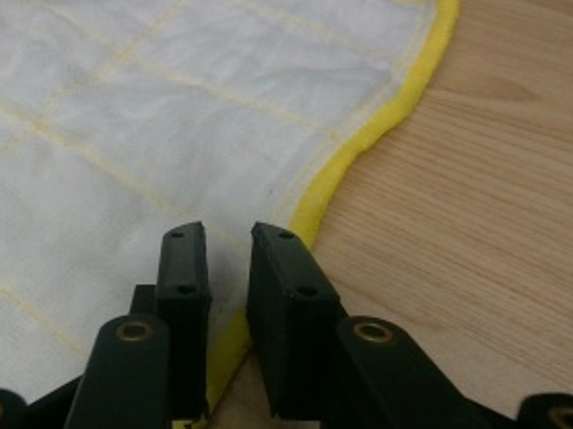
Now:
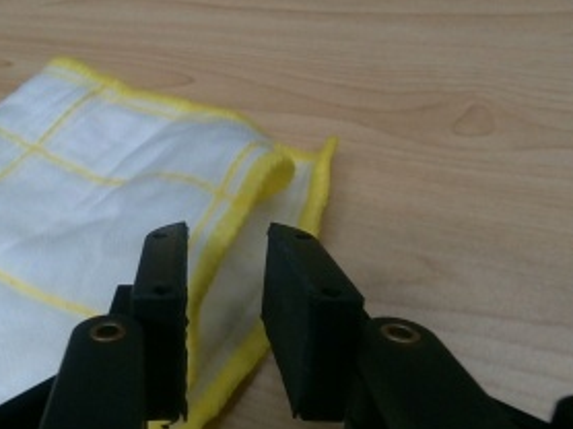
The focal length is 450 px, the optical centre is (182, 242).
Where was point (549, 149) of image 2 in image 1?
out of view
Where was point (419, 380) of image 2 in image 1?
on the gripper
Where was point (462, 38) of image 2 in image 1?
out of view
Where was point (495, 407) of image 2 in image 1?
on the gripper
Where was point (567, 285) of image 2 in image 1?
out of view
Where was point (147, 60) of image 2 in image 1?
out of view
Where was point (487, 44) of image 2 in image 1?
out of view
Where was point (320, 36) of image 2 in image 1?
out of view
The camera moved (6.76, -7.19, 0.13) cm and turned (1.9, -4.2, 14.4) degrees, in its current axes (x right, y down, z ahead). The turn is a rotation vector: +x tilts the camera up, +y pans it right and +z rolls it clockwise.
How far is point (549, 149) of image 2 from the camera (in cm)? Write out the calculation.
Match in image 1: out of view, so can't triangulate
Depth ~ 13.8 cm
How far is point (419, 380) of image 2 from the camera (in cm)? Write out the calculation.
Match in image 1: it moves with the camera, so can't triangulate
Depth ~ 6.0 cm
